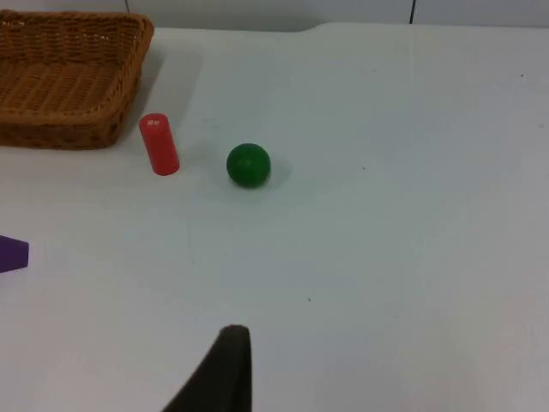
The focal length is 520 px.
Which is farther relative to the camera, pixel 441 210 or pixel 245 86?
pixel 245 86

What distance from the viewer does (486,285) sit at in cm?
44.9

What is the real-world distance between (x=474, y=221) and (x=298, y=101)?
25.5 centimetres

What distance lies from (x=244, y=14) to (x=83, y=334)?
1.700ft

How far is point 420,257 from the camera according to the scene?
47.1cm

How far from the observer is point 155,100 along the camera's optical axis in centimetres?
64.6

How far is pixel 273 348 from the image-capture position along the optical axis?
1.371 ft

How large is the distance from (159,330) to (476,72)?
0.495 meters

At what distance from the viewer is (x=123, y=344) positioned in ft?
1.403

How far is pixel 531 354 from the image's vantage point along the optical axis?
0.405m

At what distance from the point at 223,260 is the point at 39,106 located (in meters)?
0.329

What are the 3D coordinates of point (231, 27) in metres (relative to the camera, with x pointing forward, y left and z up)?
(0.773, 0.062, 0.285)

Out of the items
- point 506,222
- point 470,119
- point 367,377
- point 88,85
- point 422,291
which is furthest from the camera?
point 88,85

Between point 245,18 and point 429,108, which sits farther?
point 245,18

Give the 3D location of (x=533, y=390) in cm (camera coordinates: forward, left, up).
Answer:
(38.6, -19.1, -12.5)

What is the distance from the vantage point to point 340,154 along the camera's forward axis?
1.862 feet

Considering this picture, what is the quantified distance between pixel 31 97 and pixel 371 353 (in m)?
0.507

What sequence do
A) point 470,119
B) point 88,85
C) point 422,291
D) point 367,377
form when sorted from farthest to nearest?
point 88,85
point 470,119
point 422,291
point 367,377

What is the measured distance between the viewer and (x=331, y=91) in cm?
64.4

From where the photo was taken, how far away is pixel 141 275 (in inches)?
18.58

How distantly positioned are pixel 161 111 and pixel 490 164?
376mm

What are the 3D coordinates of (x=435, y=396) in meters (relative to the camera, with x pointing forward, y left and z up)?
(0.387, -0.119, -0.129)

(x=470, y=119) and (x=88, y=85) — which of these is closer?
(x=470, y=119)
